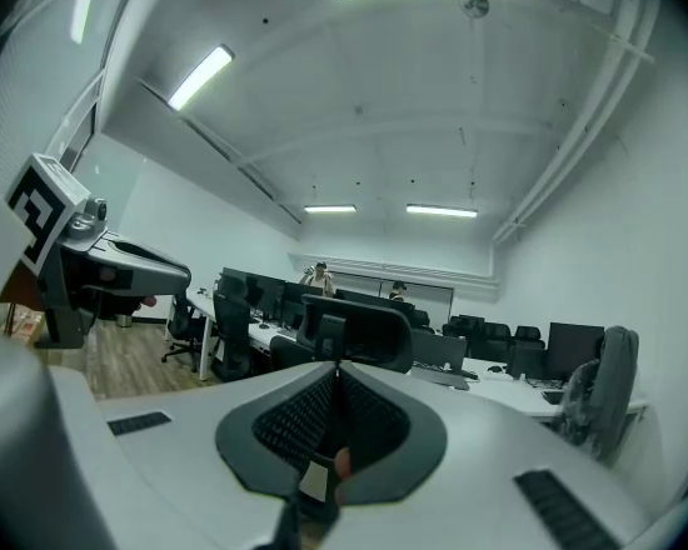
[request] Please tell me the depth of the surface at (x=277, y=121) as seen from the camera.
[reply] Around 2.37 metres.
[request] Can you see the headrest?
[reply] Yep.
